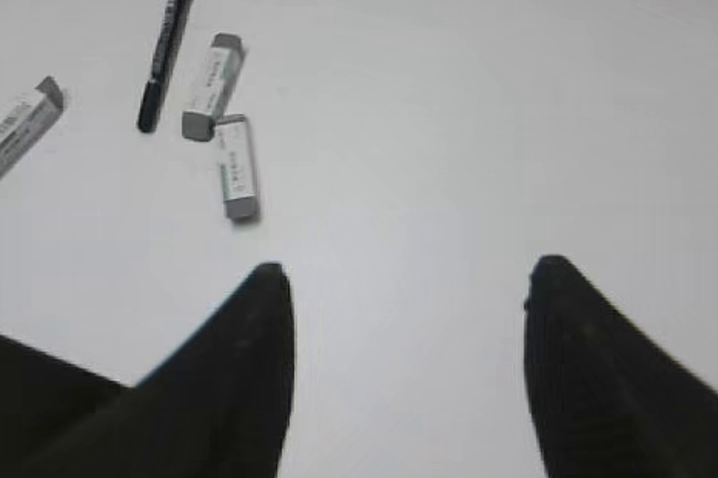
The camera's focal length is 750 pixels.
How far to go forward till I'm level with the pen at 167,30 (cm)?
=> Roughly 31.0 centimetres ahead of the tips.
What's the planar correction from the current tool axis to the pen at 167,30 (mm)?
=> Go 127 millimetres left and 31 millimetres down.
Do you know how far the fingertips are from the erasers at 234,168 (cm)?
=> The erasers at 234,168 is 26.3 centimetres away.
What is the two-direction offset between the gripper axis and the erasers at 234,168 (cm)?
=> Shift 8.2 centimetres left and 8.1 centimetres down.
